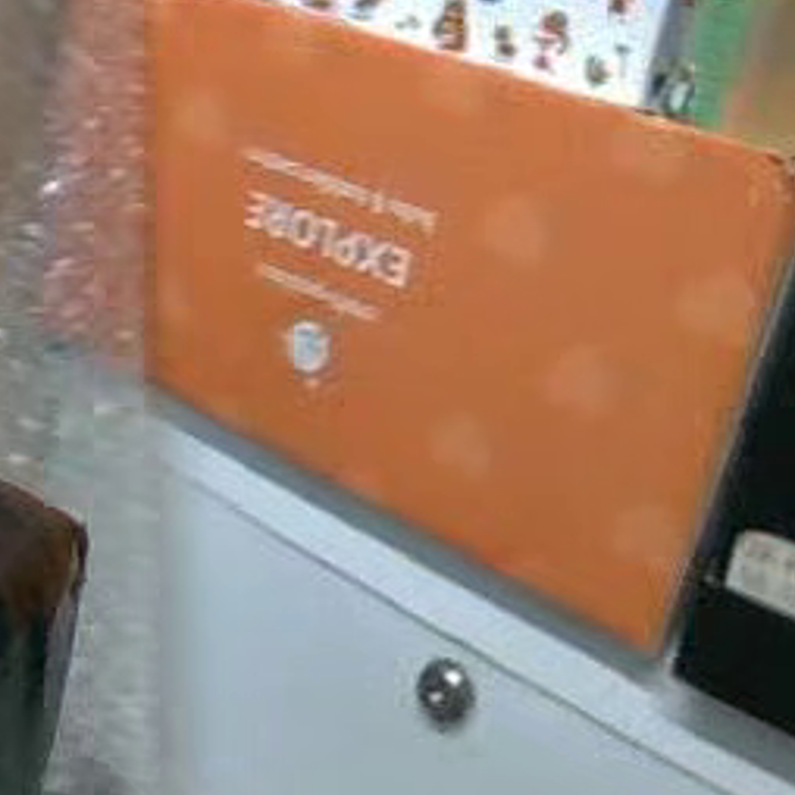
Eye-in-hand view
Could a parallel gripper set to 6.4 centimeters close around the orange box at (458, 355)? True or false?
False
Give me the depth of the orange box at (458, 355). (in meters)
0.375
